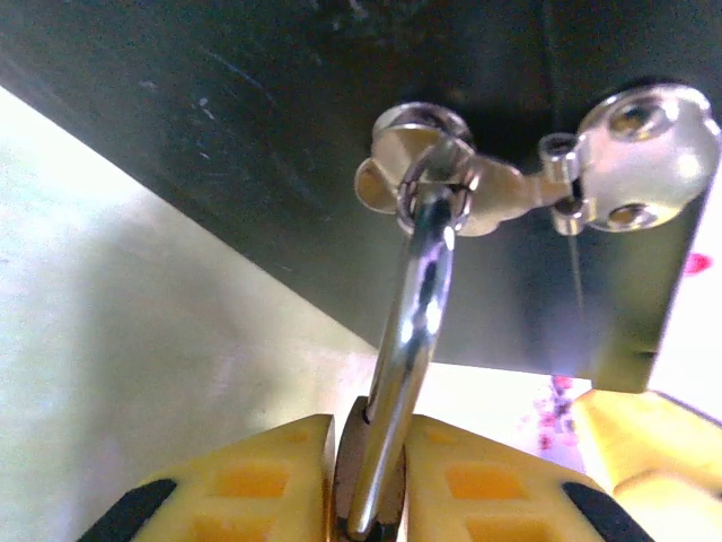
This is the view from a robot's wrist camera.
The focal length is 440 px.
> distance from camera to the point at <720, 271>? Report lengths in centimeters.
55.8 centimeters.
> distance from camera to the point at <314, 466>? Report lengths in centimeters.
6.6 centimeters.
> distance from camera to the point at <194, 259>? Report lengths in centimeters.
9.2 centimeters.
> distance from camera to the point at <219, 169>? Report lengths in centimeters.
7.1 centimeters.
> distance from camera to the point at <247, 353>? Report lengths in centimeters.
10.5 centimeters.
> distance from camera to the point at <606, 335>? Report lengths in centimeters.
10.7 centimeters.
